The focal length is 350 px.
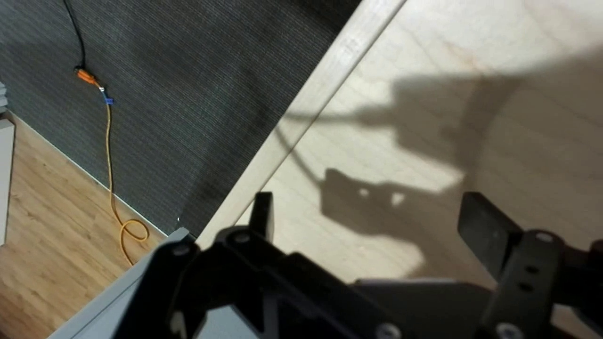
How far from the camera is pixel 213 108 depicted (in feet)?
3.792

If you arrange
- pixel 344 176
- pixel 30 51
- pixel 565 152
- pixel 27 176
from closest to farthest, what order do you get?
pixel 565 152 < pixel 344 176 < pixel 30 51 < pixel 27 176

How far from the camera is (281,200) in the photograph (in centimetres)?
27.0

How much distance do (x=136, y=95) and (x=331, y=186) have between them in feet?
3.952

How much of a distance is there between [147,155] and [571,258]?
1.421 meters

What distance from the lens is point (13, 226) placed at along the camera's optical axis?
1943mm

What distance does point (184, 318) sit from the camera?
3.44 inches

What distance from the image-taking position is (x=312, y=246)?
0.911ft

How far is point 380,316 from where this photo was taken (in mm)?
73

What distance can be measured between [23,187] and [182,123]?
1.142 m

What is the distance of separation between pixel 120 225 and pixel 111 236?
107 mm

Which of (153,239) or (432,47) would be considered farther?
(153,239)

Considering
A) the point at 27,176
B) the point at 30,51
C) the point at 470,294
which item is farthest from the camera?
the point at 27,176

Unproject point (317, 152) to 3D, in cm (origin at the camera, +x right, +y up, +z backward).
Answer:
(1.0, 1.3, -24.1)

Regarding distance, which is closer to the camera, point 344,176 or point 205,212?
point 344,176

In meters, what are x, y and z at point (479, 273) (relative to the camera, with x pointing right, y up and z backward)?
(0.120, -0.070, -0.235)

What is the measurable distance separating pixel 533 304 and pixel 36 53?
5.622 feet

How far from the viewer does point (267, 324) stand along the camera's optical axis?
100mm

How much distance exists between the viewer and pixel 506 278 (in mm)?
88

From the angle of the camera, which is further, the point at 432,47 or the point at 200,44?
the point at 200,44

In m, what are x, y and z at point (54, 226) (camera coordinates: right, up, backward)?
(-1.292, -0.291, -1.795)

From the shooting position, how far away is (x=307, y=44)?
37.57 inches

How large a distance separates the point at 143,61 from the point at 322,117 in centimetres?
114.0
